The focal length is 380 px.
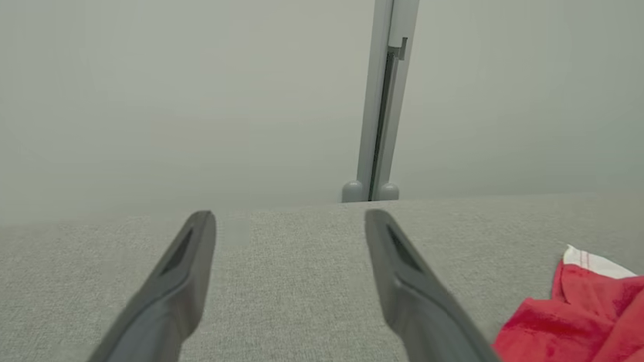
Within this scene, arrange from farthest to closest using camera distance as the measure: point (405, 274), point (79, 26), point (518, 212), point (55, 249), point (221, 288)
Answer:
point (79, 26)
point (518, 212)
point (55, 249)
point (221, 288)
point (405, 274)

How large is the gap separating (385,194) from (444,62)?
263mm

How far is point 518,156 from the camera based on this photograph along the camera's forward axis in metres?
0.765

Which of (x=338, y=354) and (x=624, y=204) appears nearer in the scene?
(x=338, y=354)

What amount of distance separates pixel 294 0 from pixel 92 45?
0.325 metres

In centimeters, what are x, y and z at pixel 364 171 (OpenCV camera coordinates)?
(8.3, -1.9, 74.9)

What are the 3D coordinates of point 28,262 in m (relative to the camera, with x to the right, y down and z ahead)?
(-0.251, 0.070, 0.302)

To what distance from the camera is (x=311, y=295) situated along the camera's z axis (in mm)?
272

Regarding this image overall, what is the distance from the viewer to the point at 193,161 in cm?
67.8

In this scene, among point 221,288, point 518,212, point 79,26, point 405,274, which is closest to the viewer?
point 405,274

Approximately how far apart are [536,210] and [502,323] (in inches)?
8.38

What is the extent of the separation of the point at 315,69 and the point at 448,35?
0.742 ft

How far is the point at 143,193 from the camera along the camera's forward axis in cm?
68.9

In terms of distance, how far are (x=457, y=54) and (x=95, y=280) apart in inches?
24.71

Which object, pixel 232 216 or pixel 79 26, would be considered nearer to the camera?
pixel 232 216

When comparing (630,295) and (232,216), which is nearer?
(630,295)

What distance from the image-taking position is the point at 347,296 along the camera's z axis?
0.274 metres

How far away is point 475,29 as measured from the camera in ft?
2.105

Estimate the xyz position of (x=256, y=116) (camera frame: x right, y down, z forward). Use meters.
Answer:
(-0.114, -0.115, 0.661)

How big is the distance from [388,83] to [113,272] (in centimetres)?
54.0

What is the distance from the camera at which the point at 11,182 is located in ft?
2.090

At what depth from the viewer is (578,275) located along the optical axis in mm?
288

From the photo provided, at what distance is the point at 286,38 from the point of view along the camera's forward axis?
0.612 metres
